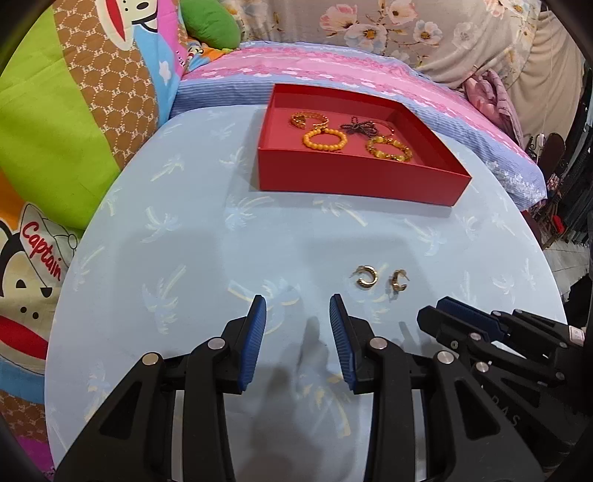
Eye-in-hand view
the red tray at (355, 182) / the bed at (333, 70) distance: 0.518m.
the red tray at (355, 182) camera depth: 0.214m.
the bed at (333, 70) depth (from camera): 0.508m.
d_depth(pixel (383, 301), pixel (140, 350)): 0.043m.
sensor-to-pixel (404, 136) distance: 0.345m.
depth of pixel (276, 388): 0.122m.
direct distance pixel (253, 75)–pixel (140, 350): 0.519m.
